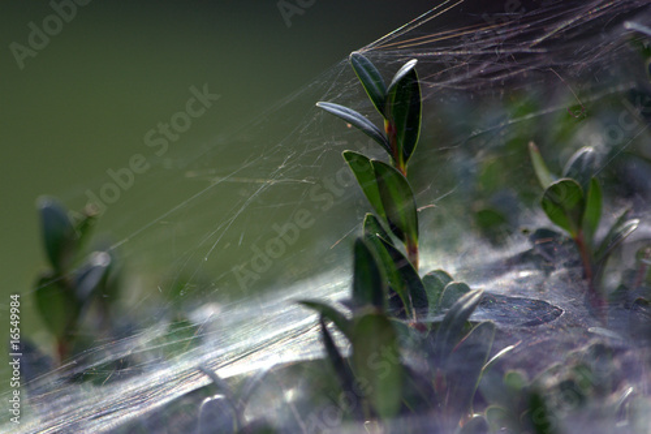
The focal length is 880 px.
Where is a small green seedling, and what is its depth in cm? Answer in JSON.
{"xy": [392, 141], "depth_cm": 18.5}
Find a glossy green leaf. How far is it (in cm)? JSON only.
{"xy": [378, 362], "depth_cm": 14.9}
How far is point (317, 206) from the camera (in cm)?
22.6
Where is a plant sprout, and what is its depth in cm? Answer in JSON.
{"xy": [402, 283], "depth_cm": 17.1}
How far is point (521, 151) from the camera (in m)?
0.252
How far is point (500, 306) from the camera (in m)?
0.196
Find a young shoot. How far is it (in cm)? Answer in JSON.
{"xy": [581, 213], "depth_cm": 19.6}
